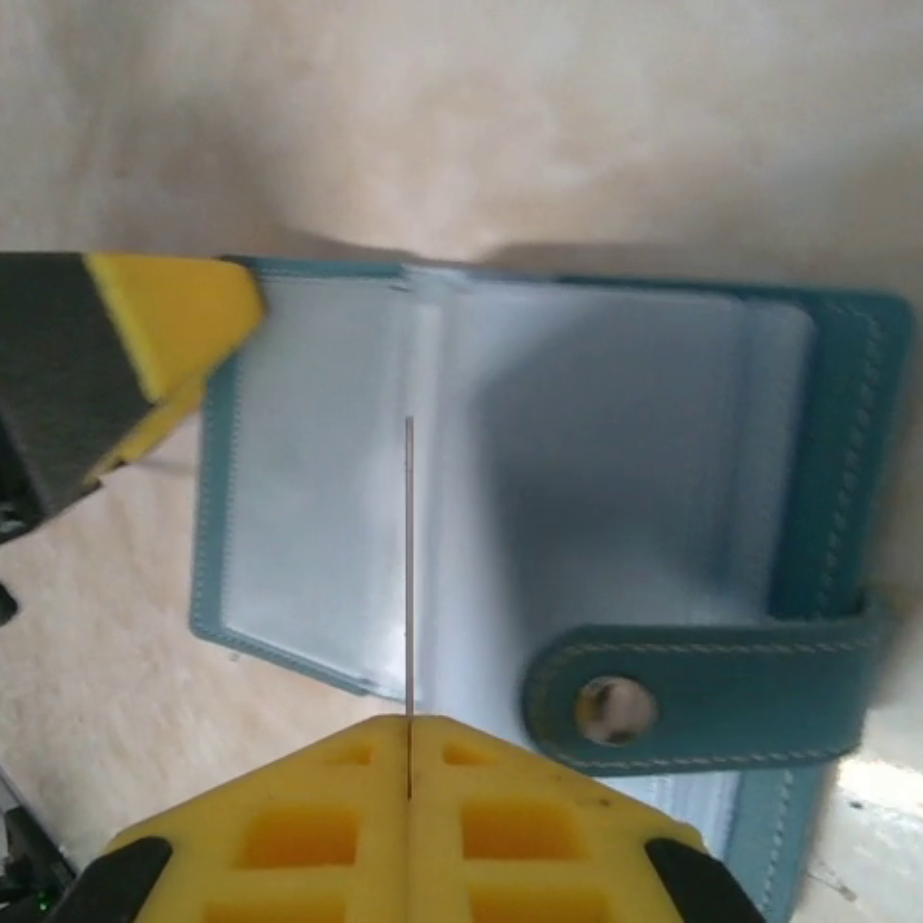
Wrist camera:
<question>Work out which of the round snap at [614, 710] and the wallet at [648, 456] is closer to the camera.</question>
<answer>the round snap</answer>
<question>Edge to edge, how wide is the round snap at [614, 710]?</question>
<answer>1.1 cm</answer>
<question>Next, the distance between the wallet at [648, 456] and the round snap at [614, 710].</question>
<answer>4.3 cm</answer>
